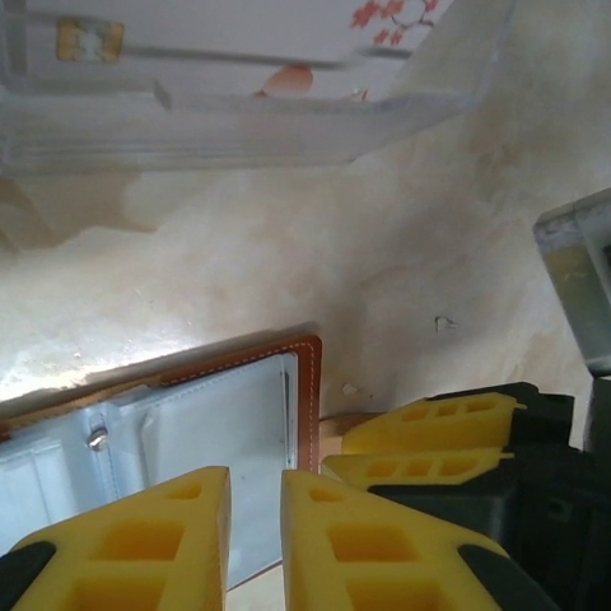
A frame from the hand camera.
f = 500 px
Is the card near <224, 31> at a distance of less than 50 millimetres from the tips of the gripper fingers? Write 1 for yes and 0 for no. 0
